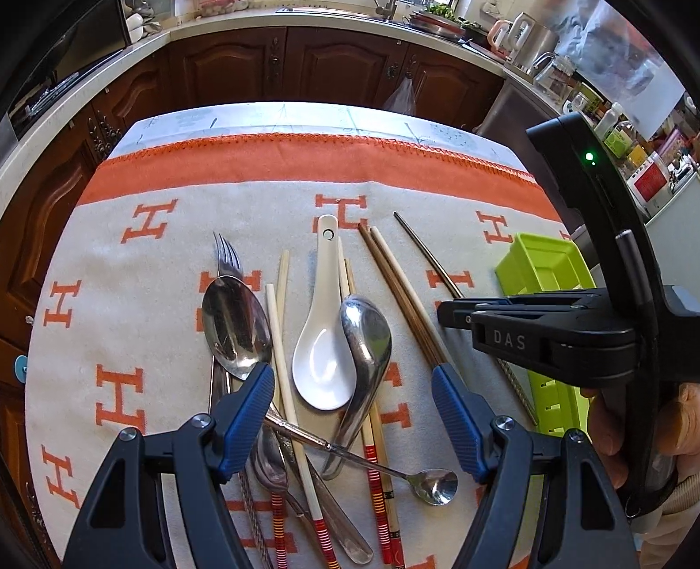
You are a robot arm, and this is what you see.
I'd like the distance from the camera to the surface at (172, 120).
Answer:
roughly 27 centimetres
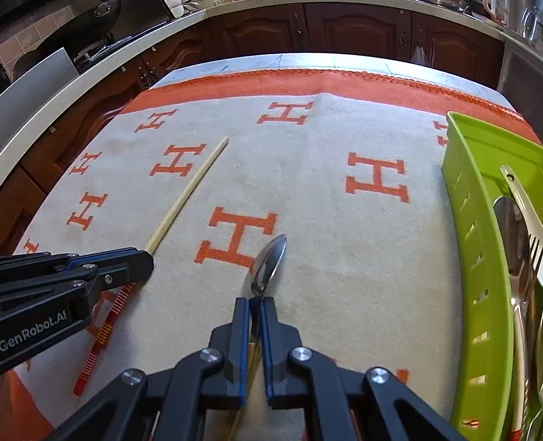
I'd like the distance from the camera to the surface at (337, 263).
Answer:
roughly 14 centimetres
